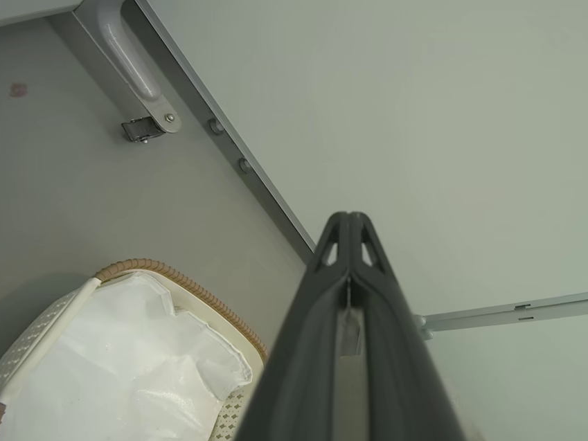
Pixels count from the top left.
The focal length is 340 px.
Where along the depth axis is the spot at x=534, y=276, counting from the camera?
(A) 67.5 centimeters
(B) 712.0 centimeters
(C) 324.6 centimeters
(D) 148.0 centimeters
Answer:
(A) 67.5 centimeters
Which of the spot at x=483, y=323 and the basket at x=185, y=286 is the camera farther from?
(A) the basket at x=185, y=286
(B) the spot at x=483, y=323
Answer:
(B) the spot at x=483, y=323
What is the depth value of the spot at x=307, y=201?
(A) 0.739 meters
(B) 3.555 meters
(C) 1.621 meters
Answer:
(A) 0.739 meters
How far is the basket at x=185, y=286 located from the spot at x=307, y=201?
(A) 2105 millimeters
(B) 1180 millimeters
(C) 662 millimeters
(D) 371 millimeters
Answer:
(D) 371 millimeters
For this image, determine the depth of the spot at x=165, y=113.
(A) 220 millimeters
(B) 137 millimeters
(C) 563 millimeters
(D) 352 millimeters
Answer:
(C) 563 millimeters
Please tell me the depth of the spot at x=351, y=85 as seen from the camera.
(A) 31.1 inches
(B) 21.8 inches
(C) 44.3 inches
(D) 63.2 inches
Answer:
(B) 21.8 inches
